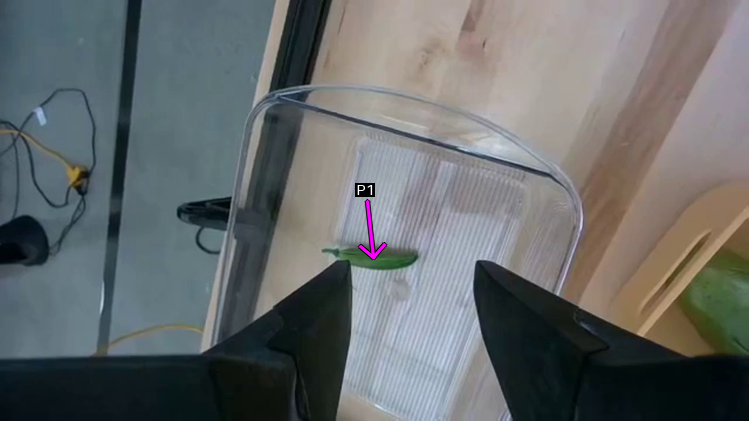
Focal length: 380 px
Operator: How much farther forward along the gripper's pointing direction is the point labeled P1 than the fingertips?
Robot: 15.5 cm
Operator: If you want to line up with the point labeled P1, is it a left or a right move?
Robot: left
